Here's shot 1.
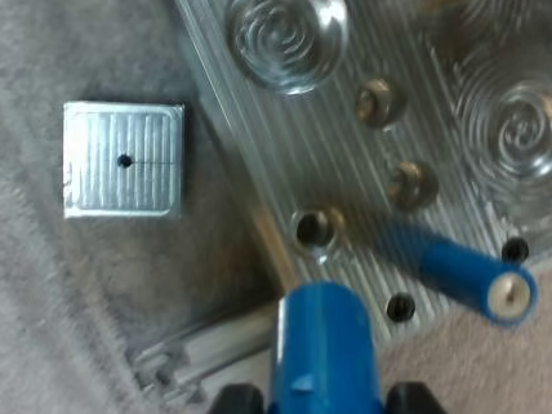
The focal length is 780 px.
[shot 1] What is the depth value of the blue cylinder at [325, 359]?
10.9 cm.
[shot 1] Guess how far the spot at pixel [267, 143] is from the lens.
25.4 cm.
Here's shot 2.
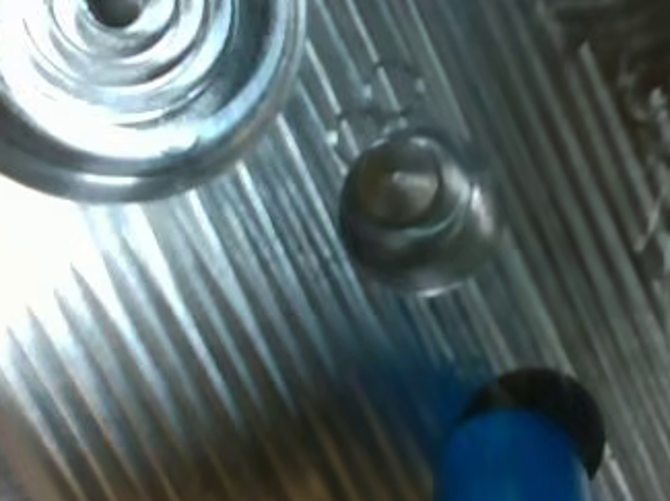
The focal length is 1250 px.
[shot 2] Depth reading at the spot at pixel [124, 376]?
14.0 cm.
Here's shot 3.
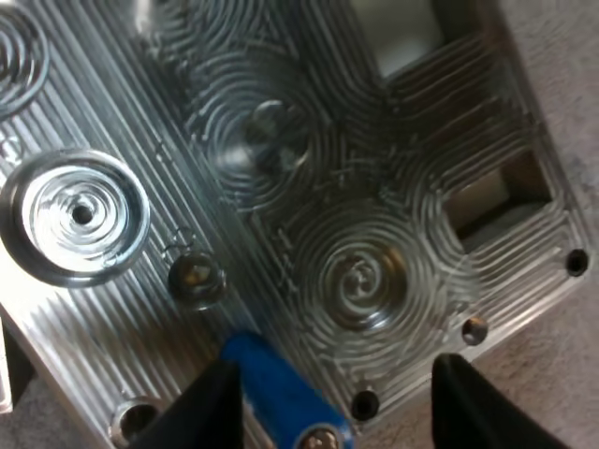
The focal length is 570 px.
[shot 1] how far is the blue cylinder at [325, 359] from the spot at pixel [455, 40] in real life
18.0 cm.
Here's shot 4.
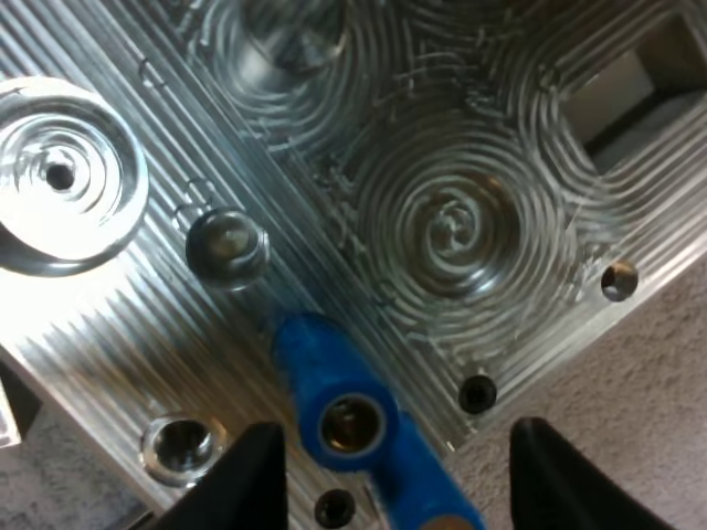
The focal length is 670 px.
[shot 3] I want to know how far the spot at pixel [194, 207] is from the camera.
17.3 cm.
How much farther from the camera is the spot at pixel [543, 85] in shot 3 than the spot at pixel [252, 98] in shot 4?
12.0 cm.
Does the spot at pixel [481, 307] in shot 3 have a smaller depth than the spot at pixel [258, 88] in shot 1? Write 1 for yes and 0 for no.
1
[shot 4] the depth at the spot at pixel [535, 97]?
16.0 cm.
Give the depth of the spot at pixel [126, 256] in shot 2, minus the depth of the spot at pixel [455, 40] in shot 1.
-12.6 cm.
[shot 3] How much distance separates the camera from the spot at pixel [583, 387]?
29.2 cm.
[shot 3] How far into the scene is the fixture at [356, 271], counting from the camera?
19.0 cm.
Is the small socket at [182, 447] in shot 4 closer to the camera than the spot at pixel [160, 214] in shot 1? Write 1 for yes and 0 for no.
1
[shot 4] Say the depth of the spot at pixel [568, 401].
24.5 cm.
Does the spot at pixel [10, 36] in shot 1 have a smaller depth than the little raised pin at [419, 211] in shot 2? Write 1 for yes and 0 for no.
0
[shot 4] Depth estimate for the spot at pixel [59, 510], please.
21.0 cm.
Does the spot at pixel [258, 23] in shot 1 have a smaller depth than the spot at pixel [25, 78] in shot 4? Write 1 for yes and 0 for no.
0
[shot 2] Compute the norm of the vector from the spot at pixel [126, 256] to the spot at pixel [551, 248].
4.7 cm.
